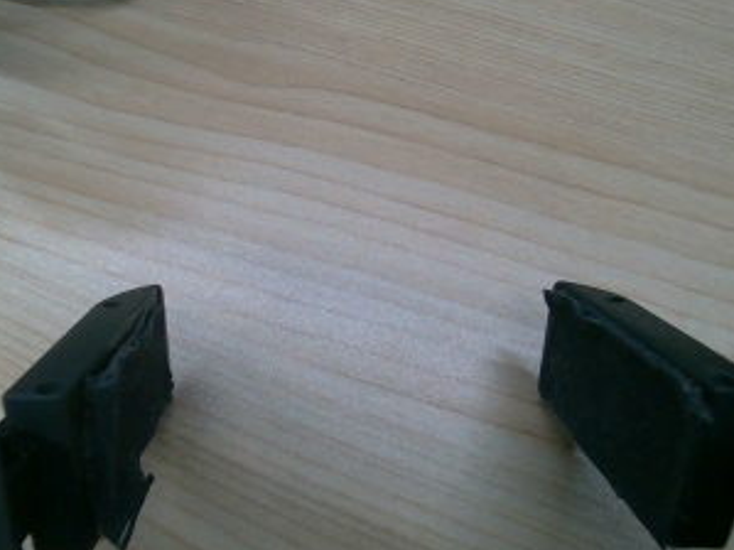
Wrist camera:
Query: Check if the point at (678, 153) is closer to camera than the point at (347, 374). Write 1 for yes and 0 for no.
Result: 0
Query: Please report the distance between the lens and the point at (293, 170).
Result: About 13.2 cm
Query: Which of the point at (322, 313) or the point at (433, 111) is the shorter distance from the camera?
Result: The point at (322, 313)
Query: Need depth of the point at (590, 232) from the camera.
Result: About 13.1 cm
